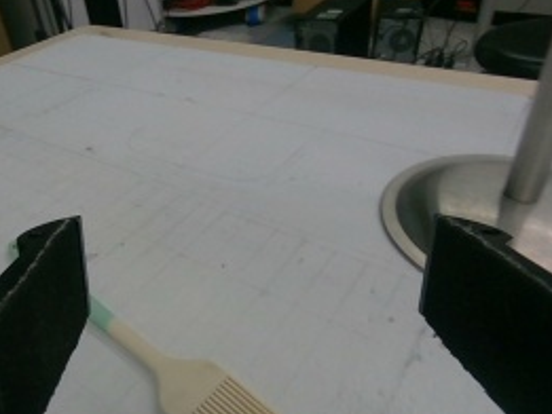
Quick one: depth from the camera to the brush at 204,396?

approx. 0.192 m

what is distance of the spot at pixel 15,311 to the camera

approx. 0.065 m

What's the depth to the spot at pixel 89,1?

approx. 1.422 m

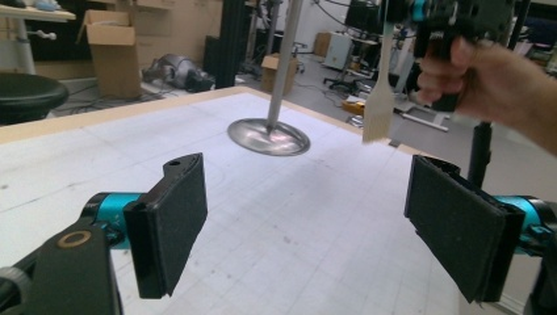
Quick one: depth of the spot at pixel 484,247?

approx. 0.065 m

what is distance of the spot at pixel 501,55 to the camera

approx. 0.253 m

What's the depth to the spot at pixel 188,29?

approx. 2.822 m

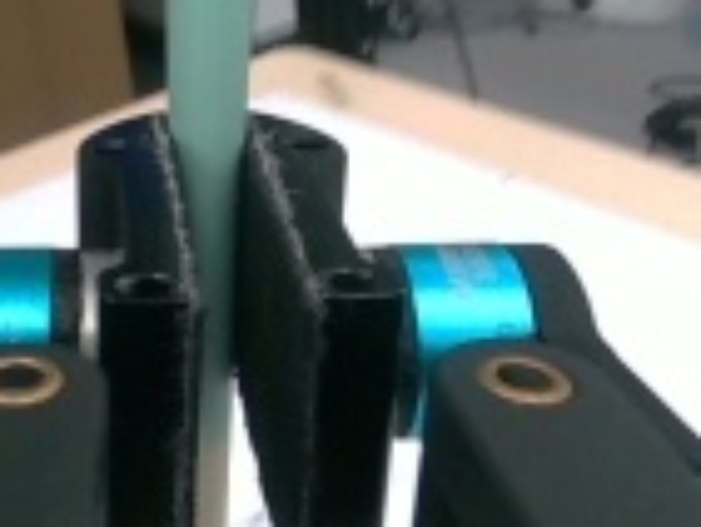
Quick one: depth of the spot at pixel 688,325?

approx. 0.474 m

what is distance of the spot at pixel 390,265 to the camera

approx. 0.087 m

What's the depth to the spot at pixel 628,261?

approx. 0.517 m

